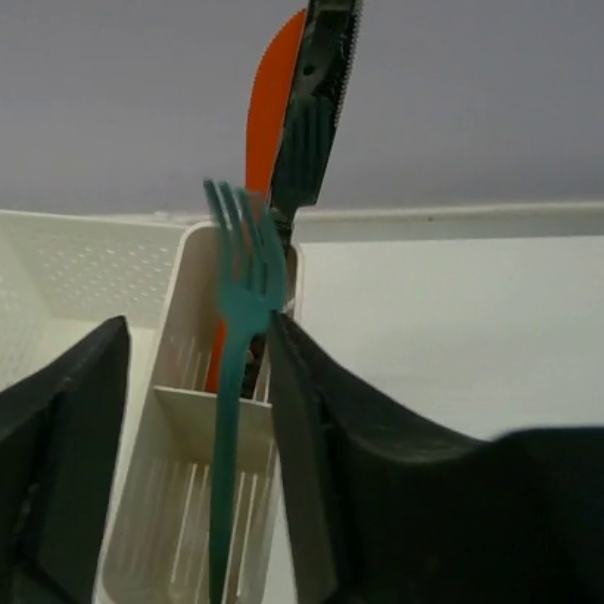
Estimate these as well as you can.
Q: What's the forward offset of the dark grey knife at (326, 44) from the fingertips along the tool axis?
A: Around 8 cm
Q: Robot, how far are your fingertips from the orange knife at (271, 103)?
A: Around 8 cm
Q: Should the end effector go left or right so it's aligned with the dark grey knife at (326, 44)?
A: Right
